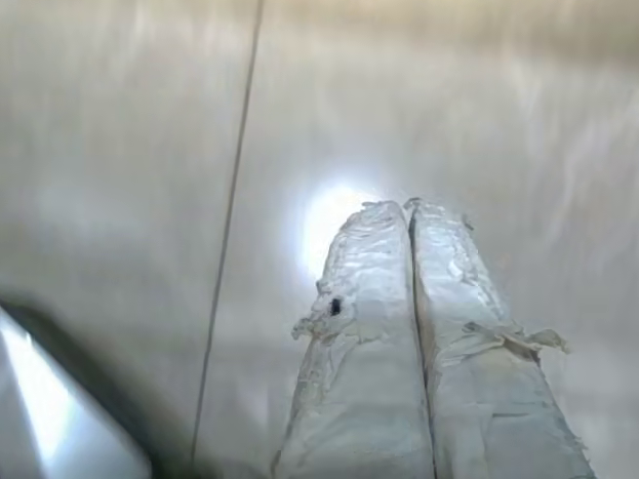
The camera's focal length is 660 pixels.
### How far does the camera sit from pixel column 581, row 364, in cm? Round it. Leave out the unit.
57

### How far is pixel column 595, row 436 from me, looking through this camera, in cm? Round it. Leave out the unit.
57

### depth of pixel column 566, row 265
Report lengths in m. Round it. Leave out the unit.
0.59

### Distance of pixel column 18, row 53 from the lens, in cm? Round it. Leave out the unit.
60

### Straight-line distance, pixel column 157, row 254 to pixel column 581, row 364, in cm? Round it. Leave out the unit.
39

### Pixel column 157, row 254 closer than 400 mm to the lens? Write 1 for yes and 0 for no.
0

